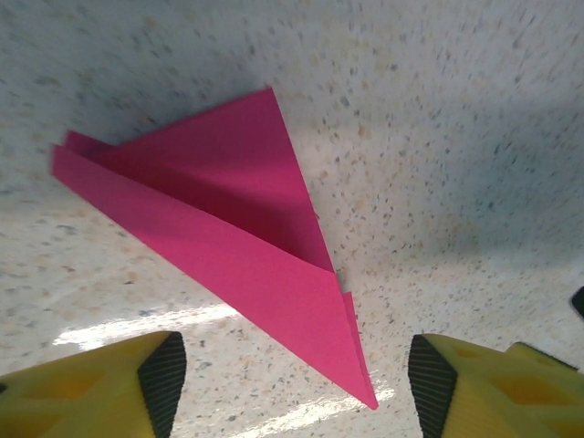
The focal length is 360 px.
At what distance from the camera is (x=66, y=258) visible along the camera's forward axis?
0.131m

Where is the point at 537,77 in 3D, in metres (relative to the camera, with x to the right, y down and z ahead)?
(0.132, -0.076, 0.189)

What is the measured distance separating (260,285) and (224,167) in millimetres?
53

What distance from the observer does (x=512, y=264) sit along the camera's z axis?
224mm

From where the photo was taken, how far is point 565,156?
21.5 centimetres

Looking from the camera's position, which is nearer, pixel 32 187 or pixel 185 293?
pixel 32 187

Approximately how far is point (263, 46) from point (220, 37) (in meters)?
0.016

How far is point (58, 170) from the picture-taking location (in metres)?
0.122

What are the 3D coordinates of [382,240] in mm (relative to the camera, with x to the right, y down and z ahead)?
(46, 11, 182)

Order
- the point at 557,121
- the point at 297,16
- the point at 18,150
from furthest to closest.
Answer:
1. the point at 557,121
2. the point at 297,16
3. the point at 18,150

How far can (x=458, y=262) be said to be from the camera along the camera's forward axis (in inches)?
8.09

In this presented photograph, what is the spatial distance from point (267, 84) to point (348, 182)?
0.057 meters

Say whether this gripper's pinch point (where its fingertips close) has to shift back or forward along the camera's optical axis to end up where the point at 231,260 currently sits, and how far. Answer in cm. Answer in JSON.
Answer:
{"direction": "forward", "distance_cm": 5.4}

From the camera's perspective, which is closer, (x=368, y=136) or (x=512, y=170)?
(x=368, y=136)

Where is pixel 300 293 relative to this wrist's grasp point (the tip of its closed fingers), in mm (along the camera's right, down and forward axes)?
(3, -1, 67)

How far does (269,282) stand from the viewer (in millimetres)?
155

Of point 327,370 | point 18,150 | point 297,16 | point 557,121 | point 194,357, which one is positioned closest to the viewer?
point 18,150

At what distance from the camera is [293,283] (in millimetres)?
158

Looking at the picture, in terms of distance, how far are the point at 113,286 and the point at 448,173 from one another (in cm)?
16.7

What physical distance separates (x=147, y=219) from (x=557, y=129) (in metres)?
0.228

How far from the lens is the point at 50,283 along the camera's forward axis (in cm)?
13.1

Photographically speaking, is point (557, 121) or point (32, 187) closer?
point (32, 187)

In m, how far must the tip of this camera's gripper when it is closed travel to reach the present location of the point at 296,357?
0.097

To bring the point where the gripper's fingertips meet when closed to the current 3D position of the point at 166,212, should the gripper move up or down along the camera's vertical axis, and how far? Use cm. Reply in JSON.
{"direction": "up", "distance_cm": 3.7}

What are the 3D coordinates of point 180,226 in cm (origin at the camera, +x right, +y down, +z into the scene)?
(-4.3, 0.3, 13.6)

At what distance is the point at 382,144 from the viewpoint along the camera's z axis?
6.55 inches

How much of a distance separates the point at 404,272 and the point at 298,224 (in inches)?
2.89
